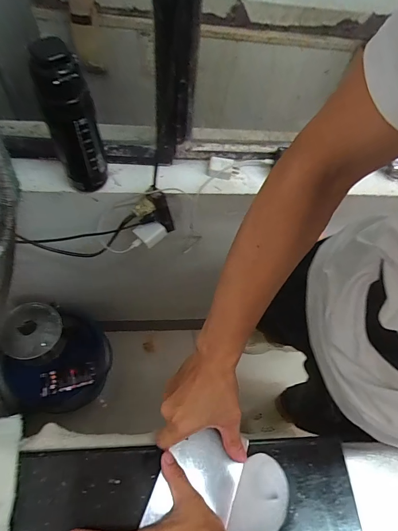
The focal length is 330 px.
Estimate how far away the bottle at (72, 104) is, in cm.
55.1
